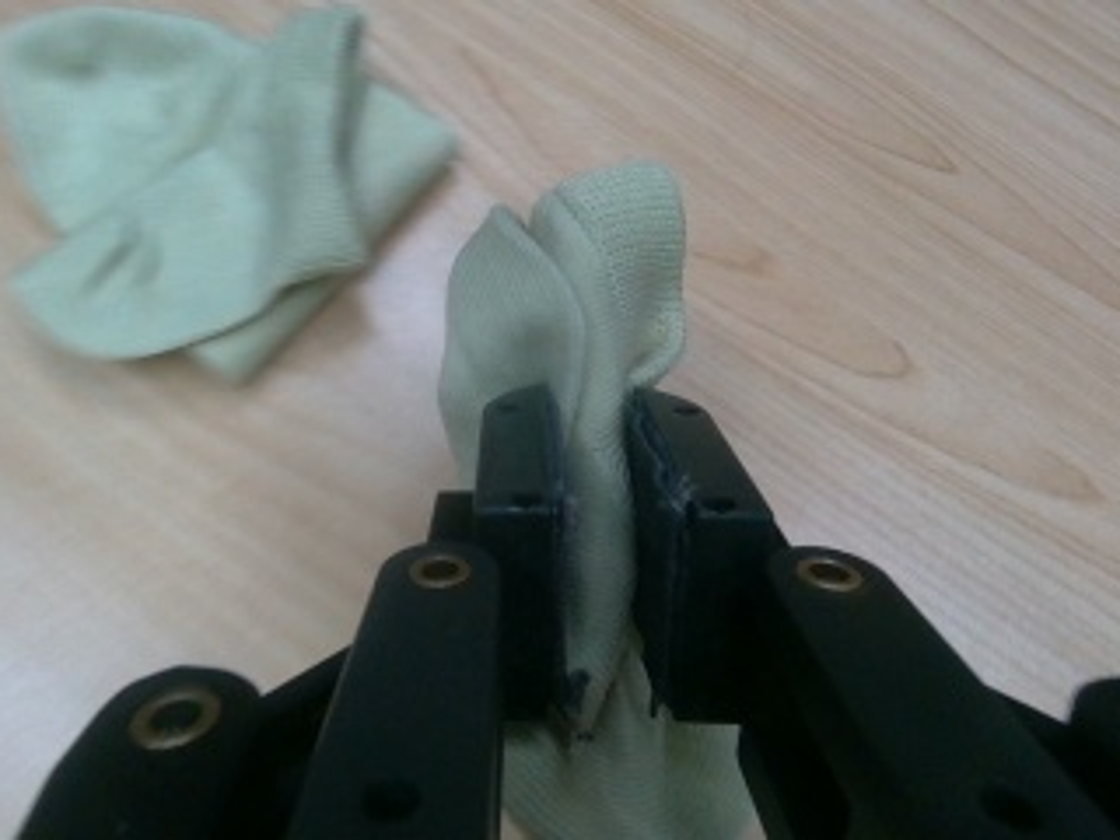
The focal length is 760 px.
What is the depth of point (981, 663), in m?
0.16
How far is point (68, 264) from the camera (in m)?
0.15
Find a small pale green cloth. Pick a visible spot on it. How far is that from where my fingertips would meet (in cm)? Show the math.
Where the fingertips would meet: at (573, 463), depth ≈ 11.2 cm
Small pale green cloth: at (222, 162), depth ≈ 17.2 cm
Ahead = object depth − fingertip depth = 17.2 − 11.2 = 6.0 cm
Right of the fingertips ≈ -7.5 cm
Down from the fingertips ≈ -6.5 cm
Distance = √(ahead² + right² + down²) = √(6.0² + (-7.5)² + (-6.5)²) = 11.6 cm
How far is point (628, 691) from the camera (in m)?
0.09
